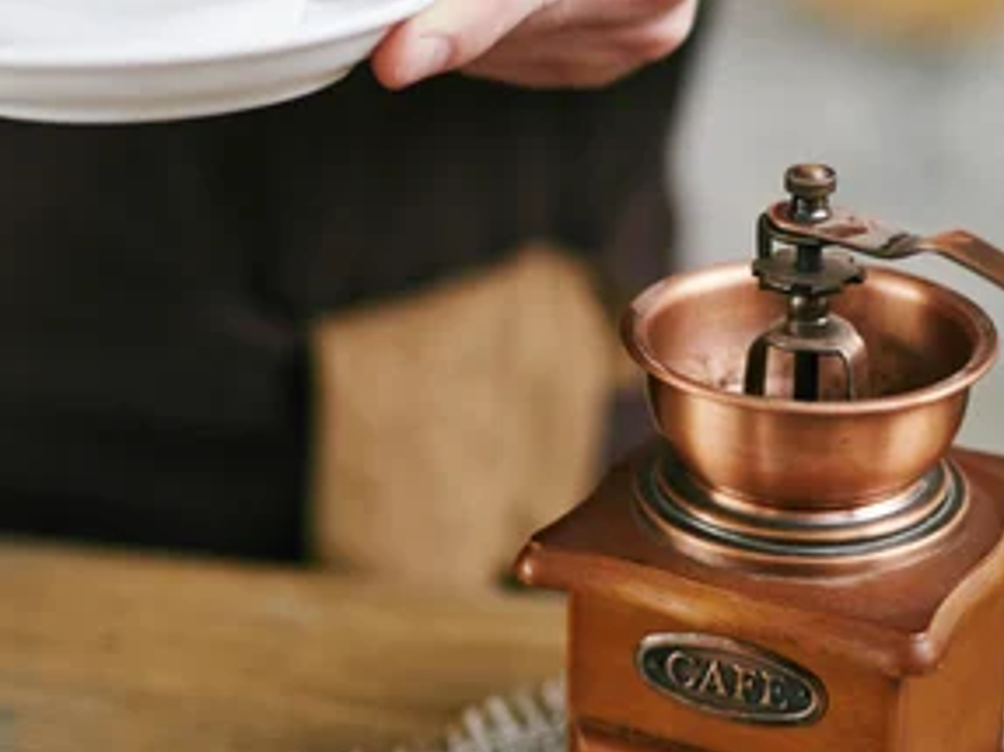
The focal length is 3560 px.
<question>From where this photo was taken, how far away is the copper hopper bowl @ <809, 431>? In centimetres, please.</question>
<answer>84.7 cm</answer>
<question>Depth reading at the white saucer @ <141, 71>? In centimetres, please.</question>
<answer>79.2 cm</answer>
